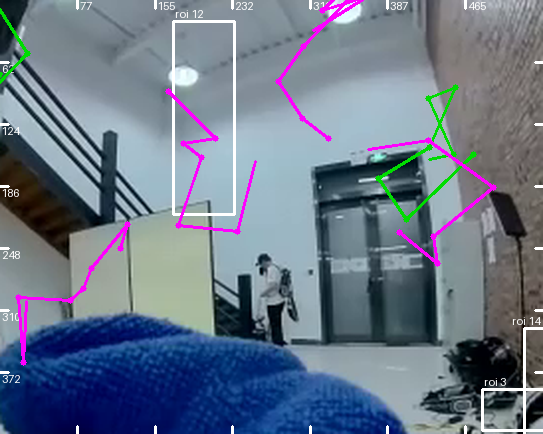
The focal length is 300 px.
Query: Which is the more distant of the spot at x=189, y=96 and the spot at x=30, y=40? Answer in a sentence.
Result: Of the spot at x=189, y=96 and the spot at x=30, y=40, the more remote from the camera is the spot at x=189, y=96.
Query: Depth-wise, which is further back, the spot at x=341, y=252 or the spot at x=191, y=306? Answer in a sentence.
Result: Ranking the spot at x=341, y=252 and the spot at x=191, y=306 by depth, the farther comes out as the spot at x=341, y=252.
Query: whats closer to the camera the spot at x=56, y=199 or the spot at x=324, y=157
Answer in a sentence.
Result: The spot at x=56, y=199 and the spot at x=324, y=157 differ in depth, and the closer of them is the spot at x=56, y=199.
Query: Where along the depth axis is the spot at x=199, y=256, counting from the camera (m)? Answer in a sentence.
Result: The distance from the camera to the spot at x=199, y=256 is 2.36 m.
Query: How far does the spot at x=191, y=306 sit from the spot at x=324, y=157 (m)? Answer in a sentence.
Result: The distance of the spot at x=324, y=157 from the spot at x=191, y=306 is about 4.14 m.
